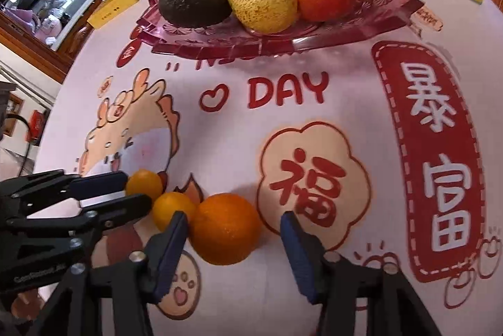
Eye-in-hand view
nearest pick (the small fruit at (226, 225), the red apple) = the small fruit
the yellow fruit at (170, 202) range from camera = 0.138 meters
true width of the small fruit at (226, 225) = 0.039 meters
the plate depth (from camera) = 0.104 meters
